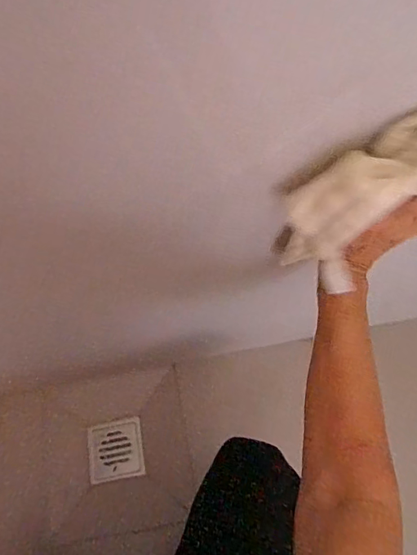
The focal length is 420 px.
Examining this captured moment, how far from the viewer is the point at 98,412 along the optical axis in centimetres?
78.7

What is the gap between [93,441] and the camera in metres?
0.770

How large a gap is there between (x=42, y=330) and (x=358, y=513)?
0.663m

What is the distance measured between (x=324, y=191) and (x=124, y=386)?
0.615m

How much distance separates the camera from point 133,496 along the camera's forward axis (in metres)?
0.746

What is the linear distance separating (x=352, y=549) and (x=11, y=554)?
0.609m

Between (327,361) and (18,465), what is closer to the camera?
(327,361)

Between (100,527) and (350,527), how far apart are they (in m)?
0.537

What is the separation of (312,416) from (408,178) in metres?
0.215

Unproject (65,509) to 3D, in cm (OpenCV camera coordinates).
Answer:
(-24.0, 38.4, 72.6)

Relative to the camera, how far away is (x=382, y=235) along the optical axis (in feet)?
1.228

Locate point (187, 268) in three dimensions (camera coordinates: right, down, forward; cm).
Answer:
(-4.1, -1.9, 82.7)

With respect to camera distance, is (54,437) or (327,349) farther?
(54,437)

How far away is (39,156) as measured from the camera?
30.78 inches

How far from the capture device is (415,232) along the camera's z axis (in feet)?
1.253

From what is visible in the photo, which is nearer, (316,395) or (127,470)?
(316,395)

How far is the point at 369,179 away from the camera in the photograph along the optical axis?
28.3cm

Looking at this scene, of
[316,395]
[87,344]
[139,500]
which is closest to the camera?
[316,395]

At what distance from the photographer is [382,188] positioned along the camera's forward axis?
11.00 inches

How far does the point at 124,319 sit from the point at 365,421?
0.556 meters

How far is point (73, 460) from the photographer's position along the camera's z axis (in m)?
0.756

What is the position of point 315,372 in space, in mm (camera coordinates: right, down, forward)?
(95, 84, 399)

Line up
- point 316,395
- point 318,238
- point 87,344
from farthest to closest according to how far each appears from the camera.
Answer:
point 87,344
point 316,395
point 318,238
